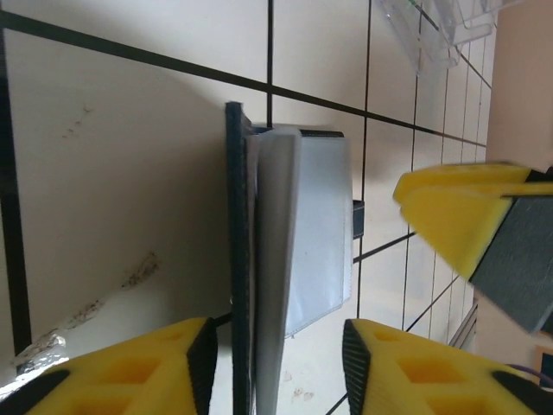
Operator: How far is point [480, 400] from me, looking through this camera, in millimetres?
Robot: 56 millimetres
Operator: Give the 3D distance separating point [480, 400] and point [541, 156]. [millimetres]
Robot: 713 millimetres
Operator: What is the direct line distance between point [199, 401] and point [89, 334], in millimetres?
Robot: 48 millimetres
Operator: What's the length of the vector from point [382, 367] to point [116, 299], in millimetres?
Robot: 84 millimetres
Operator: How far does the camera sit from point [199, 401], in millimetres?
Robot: 77 millimetres
